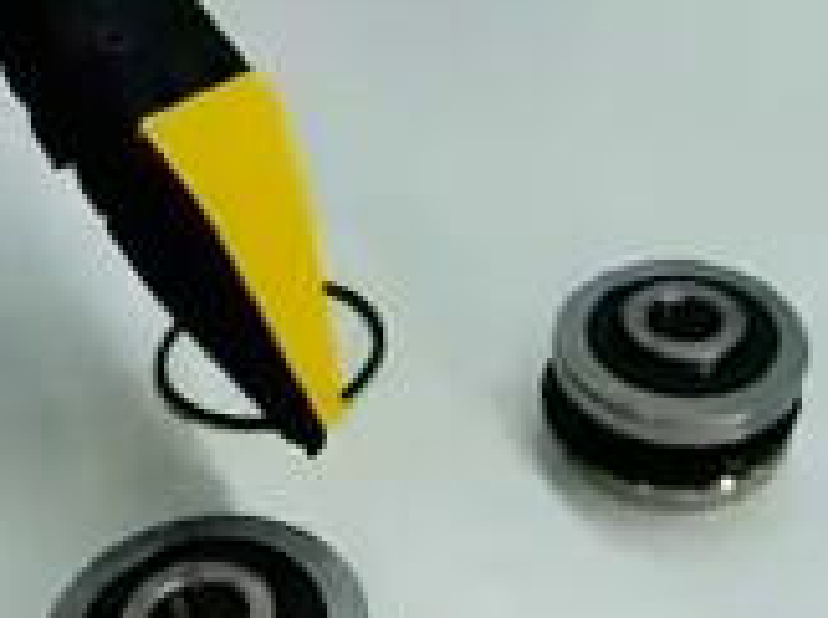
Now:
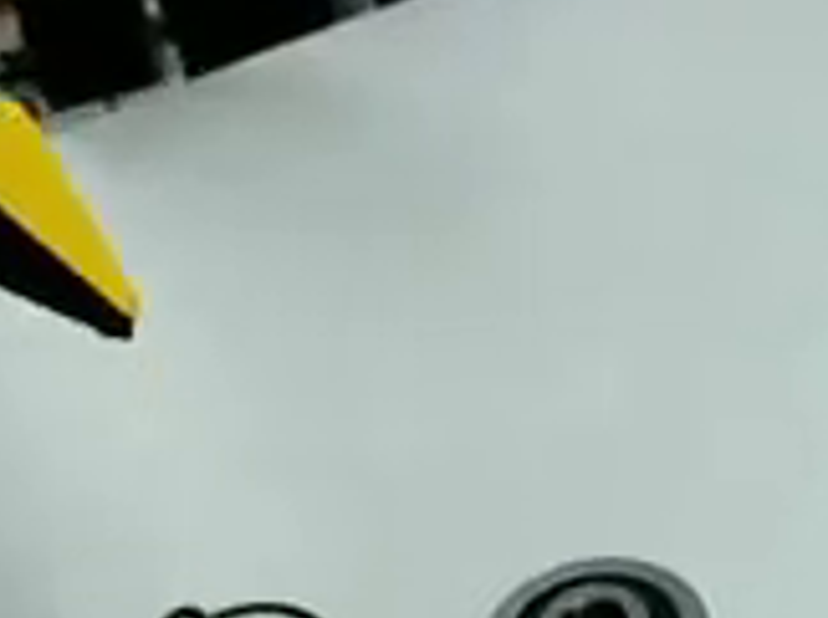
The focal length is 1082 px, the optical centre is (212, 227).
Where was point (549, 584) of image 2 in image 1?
[637, 275]
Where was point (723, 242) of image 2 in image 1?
[813, 23]
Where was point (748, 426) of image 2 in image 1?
out of view
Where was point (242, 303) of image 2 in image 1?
[306, 10]
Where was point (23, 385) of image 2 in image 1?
hidden
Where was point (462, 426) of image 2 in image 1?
[533, 141]
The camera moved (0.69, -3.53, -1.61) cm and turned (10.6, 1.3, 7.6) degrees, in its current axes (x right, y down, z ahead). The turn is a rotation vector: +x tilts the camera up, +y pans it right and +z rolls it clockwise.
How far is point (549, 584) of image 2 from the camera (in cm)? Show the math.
Same point in image 1: (637, 275)
Lens distortion: too large to triangulate
Depth ≈ 18.6 cm
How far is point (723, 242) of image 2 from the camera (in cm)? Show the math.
Same point in image 1: (813, 23)
Lens distortion: too large to triangulate
Depth ≈ 31.4 cm
